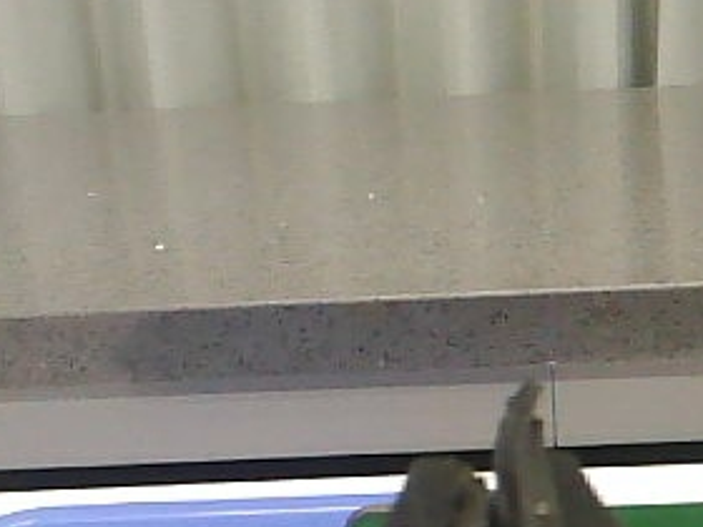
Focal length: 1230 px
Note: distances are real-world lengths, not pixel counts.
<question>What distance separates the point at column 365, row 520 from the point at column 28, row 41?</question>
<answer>My estimate is 0.94 m.</answer>
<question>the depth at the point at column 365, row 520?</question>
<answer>The depth is 0.44 m.</answer>
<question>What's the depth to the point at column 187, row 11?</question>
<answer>1.24 m.</answer>
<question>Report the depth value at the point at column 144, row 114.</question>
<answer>I'd estimate 1.24 m.</answer>
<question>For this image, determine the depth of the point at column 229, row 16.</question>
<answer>I'd estimate 1.25 m.</answer>
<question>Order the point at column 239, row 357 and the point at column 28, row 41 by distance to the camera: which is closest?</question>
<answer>the point at column 239, row 357</answer>
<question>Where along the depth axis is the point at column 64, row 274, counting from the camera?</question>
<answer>The camera is 0.70 m from the point at column 64, row 274.</answer>
